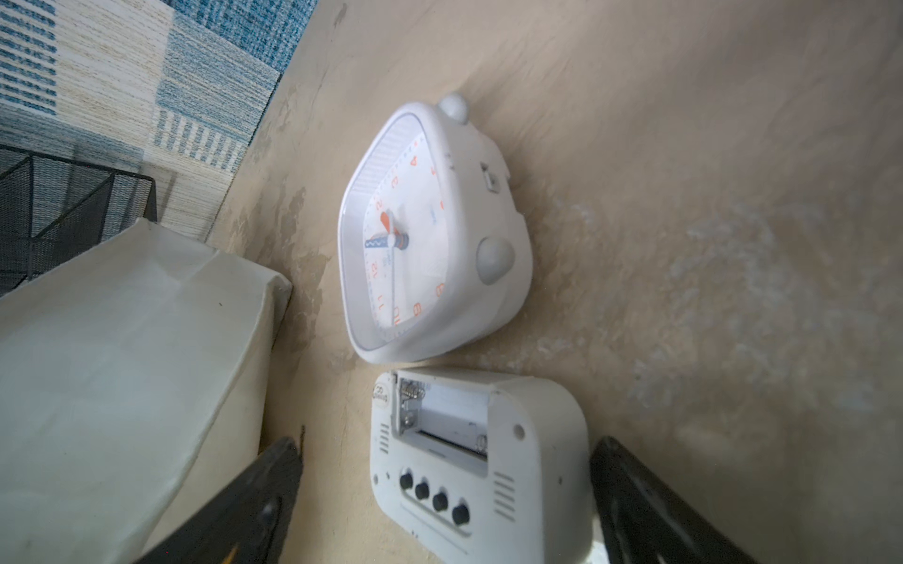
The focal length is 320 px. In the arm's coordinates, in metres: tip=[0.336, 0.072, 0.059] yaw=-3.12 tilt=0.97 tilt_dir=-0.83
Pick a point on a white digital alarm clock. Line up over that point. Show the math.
White digital alarm clock: pixel (479, 464)
Where the gripper would land: (487, 446)
Offset right in the picture ≈ -0.002 m
Offset up in the picture ≈ -0.006 m
Picture right, in the arm's axes = (cos(yaw), sin(yaw)) = (cos(-3.12), sin(-3.12)) = (-1.000, -0.022)
Picture up, in the arm's axes = (-sin(yaw), cos(yaw)) = (0.022, -1.000)
Move = offset right × picture right + offset up × picture up = -0.002 × (-1.000, -0.022) + (-0.006) × (0.022, -1.000) = (0.002, 0.006) m
New position = tip + move = (0.336, 0.072) + (0.002, 0.006) = (0.338, 0.078) m
Length of the move = √(0.002² + 0.006²) = 0.006 m
Lined up before the move (within 0.02 m)? 0.006 < 0.02, so yes
